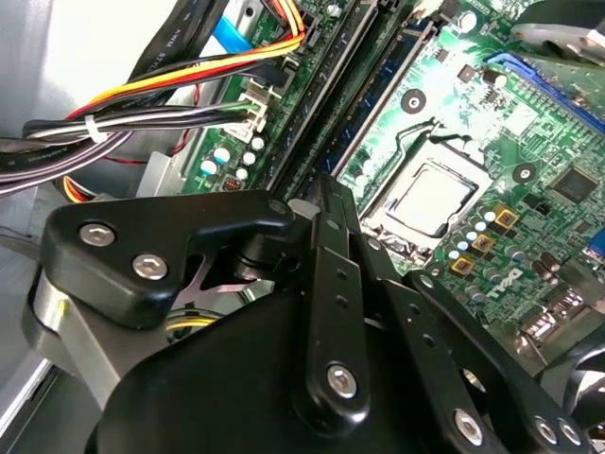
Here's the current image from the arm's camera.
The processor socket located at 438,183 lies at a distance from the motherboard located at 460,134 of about 3 cm.
